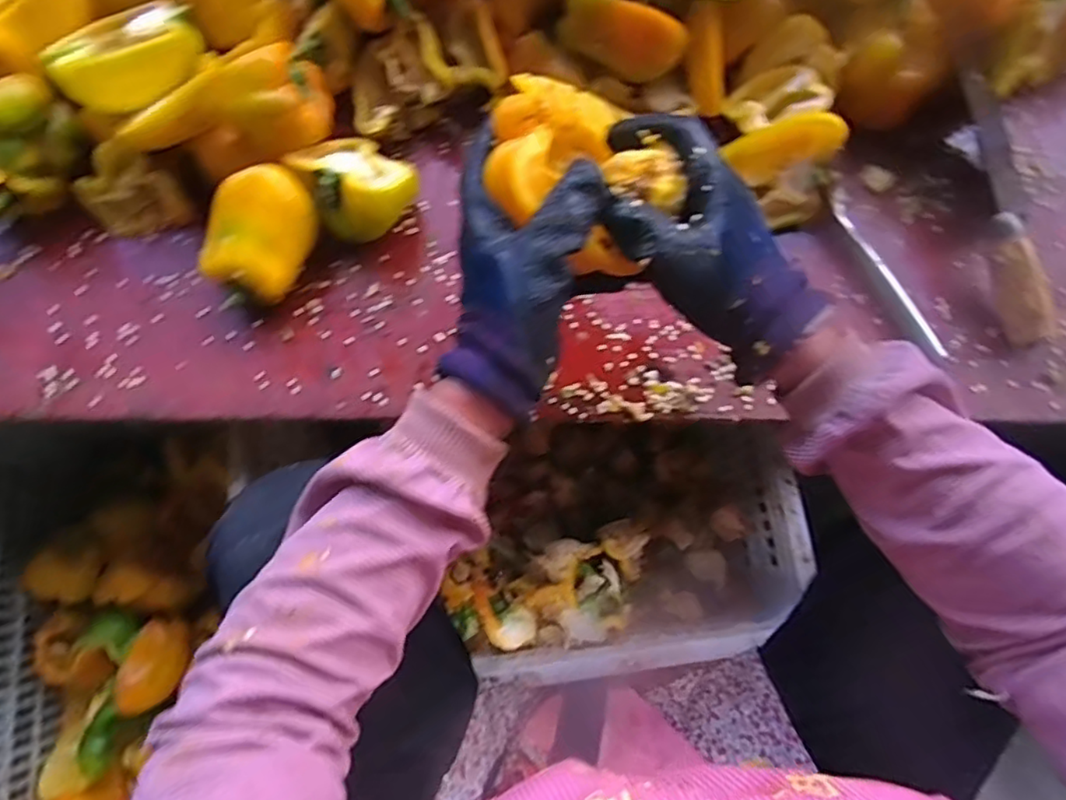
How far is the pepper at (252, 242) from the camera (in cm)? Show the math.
Opposite edges: (280, 164), (227, 283)
Actual span ~ 10.2 cm
Apparent span = sqrt((280 - 227)**2 + (283 - 164)**2) = 130 px
Focal length ~ 620 px
Distance = focal length * actual span / apparent span = 620 * 10.2 / 130 = 48.6 cm
